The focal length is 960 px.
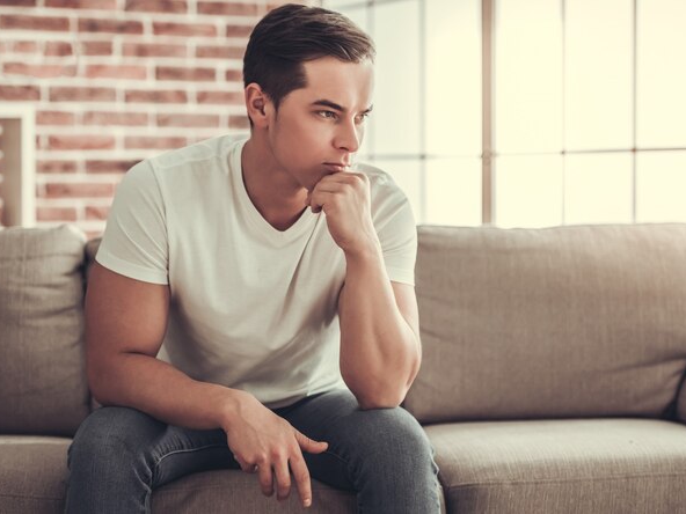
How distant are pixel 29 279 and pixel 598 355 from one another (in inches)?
49.9

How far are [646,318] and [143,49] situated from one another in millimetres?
1965

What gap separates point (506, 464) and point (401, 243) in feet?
1.48

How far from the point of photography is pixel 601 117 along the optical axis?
3164mm

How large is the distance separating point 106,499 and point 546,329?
3.66ft

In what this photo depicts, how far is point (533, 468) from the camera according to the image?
1749mm

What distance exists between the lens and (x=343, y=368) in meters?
1.67

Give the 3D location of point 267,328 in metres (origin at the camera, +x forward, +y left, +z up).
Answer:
(1.71, 0.14, -0.13)

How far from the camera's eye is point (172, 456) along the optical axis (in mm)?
1575

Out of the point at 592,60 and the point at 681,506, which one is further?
the point at 592,60

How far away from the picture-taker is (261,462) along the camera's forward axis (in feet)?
4.82

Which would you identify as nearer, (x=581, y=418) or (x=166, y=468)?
(x=166, y=468)

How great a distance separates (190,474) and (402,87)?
2168mm

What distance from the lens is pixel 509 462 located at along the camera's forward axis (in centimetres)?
176

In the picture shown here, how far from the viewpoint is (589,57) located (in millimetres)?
3152

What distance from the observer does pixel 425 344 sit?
2.15 m

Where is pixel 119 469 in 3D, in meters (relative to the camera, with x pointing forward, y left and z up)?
(1.43, 0.33, -0.32)

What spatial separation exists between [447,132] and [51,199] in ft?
4.59

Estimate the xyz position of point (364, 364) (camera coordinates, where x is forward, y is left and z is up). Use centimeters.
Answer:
(162, -4, -18)

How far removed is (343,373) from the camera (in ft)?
5.49

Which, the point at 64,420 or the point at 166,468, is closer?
the point at 166,468

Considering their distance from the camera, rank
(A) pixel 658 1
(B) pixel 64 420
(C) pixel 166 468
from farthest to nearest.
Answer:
(A) pixel 658 1, (B) pixel 64 420, (C) pixel 166 468

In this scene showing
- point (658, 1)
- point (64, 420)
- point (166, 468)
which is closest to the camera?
point (166, 468)
